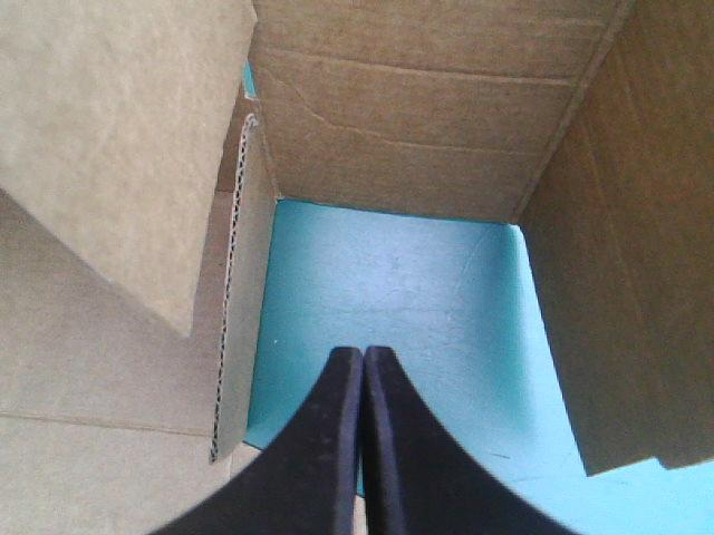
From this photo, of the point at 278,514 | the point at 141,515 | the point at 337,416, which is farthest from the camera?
the point at 141,515

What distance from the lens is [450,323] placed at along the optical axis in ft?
0.75

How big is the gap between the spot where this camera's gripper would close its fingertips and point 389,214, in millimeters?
125

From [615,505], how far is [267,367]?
0.474 feet

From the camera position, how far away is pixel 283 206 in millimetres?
240

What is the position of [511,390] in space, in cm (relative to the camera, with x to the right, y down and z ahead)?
(6.2, 6.0, 22.2)

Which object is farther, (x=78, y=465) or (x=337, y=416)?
(x=78, y=465)

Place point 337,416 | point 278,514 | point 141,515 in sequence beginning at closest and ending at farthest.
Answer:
point 278,514, point 337,416, point 141,515

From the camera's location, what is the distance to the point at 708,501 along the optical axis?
212mm

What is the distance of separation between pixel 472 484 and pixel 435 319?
159 mm

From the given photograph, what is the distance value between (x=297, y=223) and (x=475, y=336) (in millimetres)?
89

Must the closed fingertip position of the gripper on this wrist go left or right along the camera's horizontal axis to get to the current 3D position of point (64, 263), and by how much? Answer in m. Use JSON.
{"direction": "left", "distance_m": 0.124}

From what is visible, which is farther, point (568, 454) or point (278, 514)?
point (568, 454)

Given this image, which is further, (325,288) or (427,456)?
(325,288)

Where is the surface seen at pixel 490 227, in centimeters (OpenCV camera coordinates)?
(5.8, -0.6, 23.7)

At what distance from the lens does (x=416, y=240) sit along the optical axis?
236 millimetres

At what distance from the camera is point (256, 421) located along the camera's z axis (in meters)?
0.22

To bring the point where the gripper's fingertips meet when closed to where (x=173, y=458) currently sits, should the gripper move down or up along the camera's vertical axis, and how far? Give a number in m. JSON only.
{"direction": "down", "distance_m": 0.053}

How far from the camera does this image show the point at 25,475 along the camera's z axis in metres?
0.22

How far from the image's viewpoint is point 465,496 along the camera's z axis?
2.66 inches

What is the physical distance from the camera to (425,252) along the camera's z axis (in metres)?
0.23

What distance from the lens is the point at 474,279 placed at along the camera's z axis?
0.761 ft

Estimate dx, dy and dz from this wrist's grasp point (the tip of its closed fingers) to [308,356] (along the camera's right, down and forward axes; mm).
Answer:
(-21, 15, 103)

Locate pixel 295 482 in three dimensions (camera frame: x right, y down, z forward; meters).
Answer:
(-0.008, 0.030, 0.070)

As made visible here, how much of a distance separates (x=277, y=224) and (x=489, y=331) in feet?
0.33

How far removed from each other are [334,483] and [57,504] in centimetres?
19.7
